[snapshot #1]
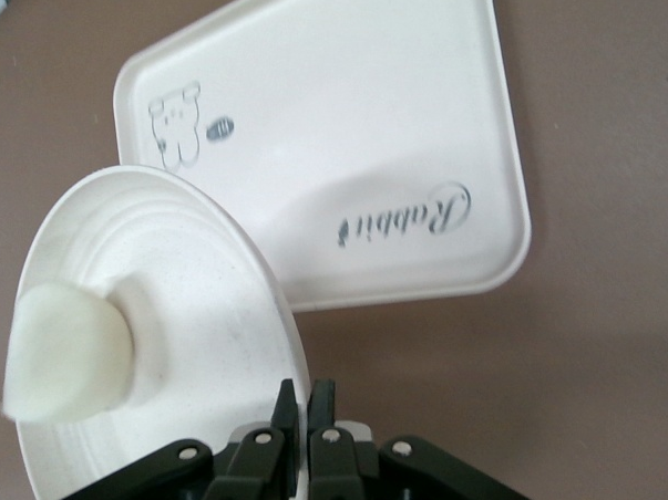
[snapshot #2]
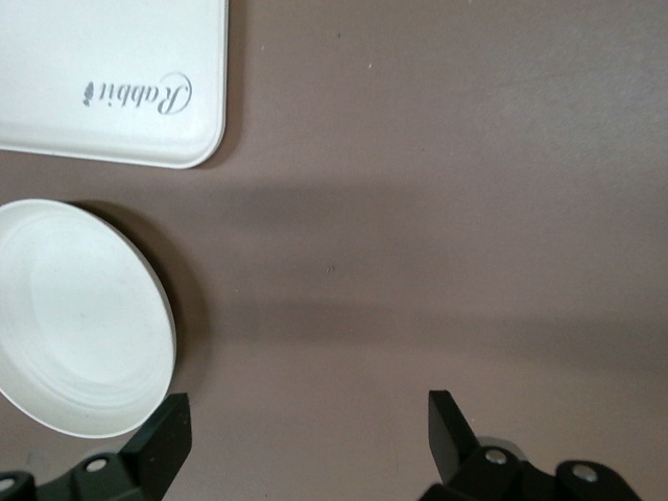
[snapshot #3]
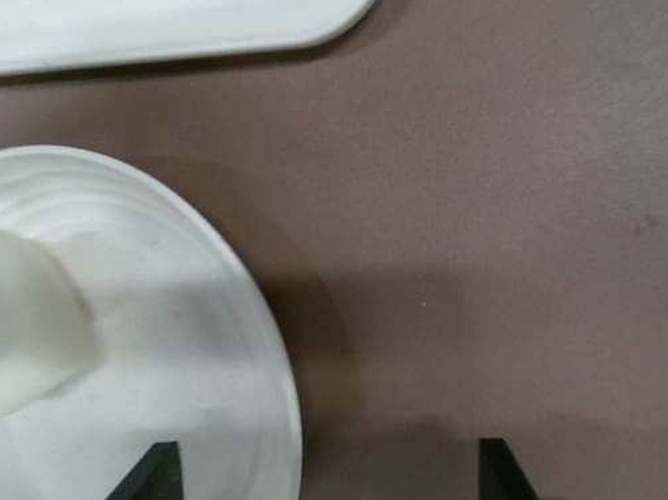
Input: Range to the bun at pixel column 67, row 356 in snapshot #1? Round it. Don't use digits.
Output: Nine inches
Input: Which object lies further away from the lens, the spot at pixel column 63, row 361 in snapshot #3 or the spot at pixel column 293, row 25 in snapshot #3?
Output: The spot at pixel column 63, row 361 in snapshot #3
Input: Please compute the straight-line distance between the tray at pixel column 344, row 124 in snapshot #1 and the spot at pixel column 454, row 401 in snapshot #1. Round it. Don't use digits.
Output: Seven inches
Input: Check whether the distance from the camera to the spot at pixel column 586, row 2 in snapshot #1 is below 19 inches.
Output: Yes
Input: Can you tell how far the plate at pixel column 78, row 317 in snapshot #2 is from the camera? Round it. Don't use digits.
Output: Thirteen inches
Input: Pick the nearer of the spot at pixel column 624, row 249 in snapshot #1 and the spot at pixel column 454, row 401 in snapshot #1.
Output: The spot at pixel column 624, row 249 in snapshot #1
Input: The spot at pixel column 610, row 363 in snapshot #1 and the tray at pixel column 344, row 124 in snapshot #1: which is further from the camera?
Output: The tray at pixel column 344, row 124 in snapshot #1
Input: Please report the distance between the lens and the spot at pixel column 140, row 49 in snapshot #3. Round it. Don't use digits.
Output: Eight inches
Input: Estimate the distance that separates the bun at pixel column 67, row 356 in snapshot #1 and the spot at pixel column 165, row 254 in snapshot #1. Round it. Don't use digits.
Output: Three inches
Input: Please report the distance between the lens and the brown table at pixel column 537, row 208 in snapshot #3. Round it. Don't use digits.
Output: Six inches
